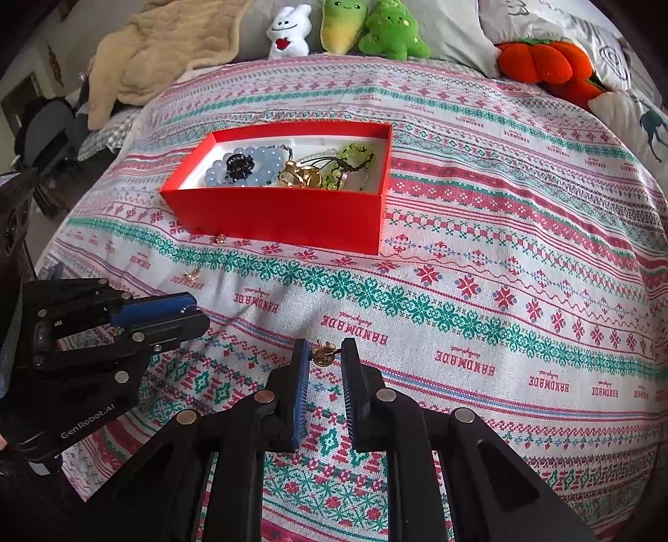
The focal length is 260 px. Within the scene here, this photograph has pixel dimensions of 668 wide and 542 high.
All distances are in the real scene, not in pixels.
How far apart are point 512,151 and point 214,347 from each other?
1.231 feet

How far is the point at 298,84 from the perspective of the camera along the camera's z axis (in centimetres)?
33.4

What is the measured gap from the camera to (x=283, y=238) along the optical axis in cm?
19.2

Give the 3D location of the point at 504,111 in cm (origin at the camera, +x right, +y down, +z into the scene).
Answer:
(25.6, -24.6, 24.0)

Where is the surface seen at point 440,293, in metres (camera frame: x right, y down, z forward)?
(0.071, 0.007, 0.149)

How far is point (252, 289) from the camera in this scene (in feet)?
0.565

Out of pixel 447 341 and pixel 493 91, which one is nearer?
pixel 447 341

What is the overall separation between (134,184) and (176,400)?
0.292m

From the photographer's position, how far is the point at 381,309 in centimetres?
15.5

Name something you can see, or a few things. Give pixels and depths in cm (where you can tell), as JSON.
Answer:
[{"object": "white bedspread", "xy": [500, 233], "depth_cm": 16.7}, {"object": "orange pumpkin", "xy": [542, 62]}, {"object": "beige blanket", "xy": [158, 46]}, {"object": "small gold earring", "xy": [324, 356], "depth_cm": 13.1}]

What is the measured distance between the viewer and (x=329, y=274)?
0.534 feet

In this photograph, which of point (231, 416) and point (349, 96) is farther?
point (349, 96)

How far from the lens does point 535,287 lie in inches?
5.60

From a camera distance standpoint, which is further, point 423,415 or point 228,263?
point 228,263

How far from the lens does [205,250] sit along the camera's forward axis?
0.199 m

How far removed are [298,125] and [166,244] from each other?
164 mm

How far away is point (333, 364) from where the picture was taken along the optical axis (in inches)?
5.61

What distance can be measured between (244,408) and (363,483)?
83mm
